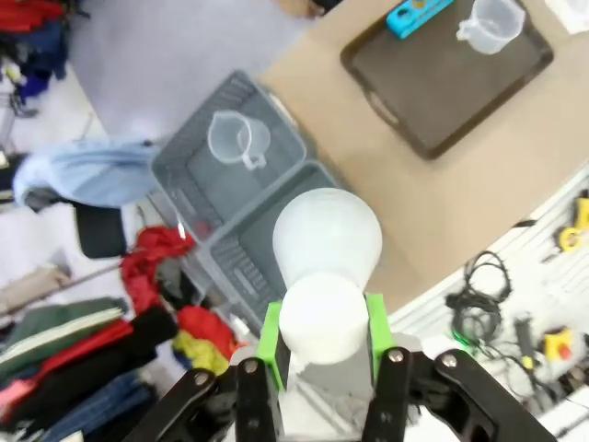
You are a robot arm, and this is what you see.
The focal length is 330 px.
A straight line from the surface at 57,259 to the surface at 109,153 would be 1.71 meters long.
A straight line from the surface at 530,80 to the surface at 554,238 would be 0.42 meters long.
A straight line from the surface at 41,74 to the surface at 208,338 would be 2.61 meters long.
The surface at 109,153 sits 1.41 meters from the camera.
The camera sees the surface at 554,238 at a depth of 0.69 meters.
Measured from the camera, the farther of the surface at 41,74 and the surface at 530,80 is the surface at 41,74.
Measured from the camera, the surface at 446,49 is 0.56 meters away.
